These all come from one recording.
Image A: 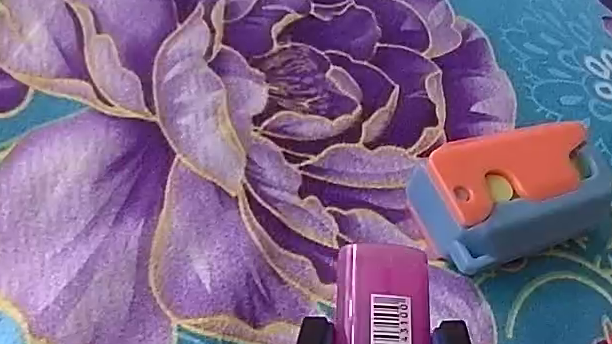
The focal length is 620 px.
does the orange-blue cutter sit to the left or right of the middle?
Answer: Right.
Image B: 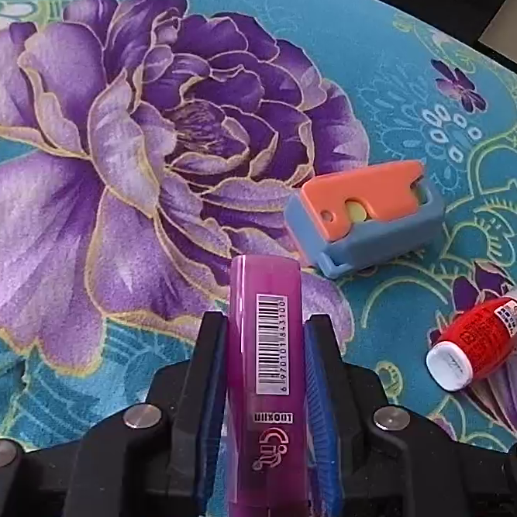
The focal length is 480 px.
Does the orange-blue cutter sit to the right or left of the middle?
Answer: Right.
